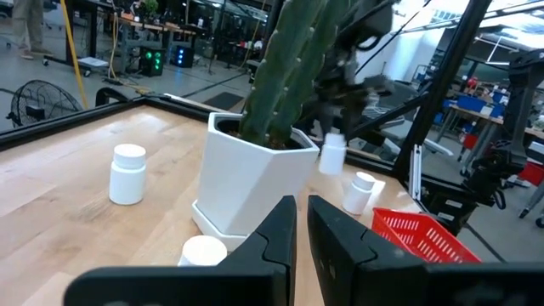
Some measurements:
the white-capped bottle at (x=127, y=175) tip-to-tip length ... 7.9 centimetres
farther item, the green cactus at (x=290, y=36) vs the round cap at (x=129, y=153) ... the round cap
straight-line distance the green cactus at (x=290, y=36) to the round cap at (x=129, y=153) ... 23.5 centimetres
